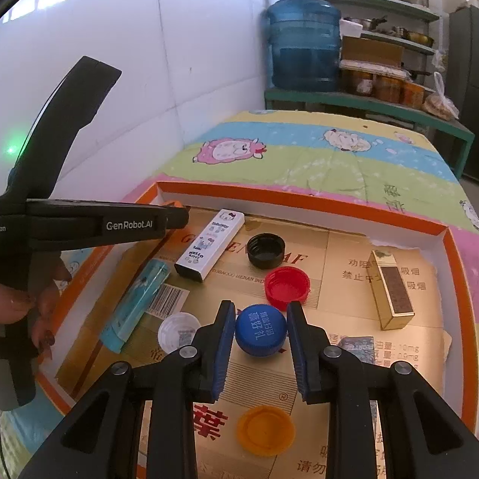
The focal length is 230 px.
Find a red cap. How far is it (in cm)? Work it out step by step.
Position in the image: (286, 284)
Endpoints: (265, 295), (308, 277)
Span in pixels = √((308 - 265)² + (295 - 277)²) = 47 px
Actual span ≈ 3.1 cm
Depth = focal length · actual span / span in pixels = 230 · 3.1 / 47 = 15.2 cm
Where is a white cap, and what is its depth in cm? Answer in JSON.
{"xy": [177, 330], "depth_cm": 13.8}
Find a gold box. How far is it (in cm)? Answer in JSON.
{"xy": [393, 302], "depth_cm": 13.0}
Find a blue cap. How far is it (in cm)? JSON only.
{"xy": [261, 328], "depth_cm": 12.0}
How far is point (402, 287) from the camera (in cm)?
13.7
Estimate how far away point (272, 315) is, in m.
0.12
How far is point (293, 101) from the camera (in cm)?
71.1
